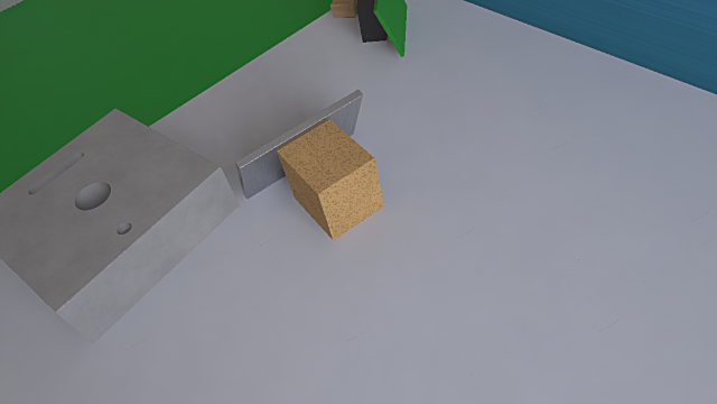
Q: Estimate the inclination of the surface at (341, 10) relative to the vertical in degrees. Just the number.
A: 2
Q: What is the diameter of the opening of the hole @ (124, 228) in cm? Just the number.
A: 1.6
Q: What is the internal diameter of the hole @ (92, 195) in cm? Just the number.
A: 4.1
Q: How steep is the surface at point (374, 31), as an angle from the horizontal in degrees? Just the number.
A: 90
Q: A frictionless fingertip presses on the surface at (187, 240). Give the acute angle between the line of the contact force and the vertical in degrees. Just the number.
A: 90
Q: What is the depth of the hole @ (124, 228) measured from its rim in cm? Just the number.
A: 0.9
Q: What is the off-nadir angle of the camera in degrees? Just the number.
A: 41
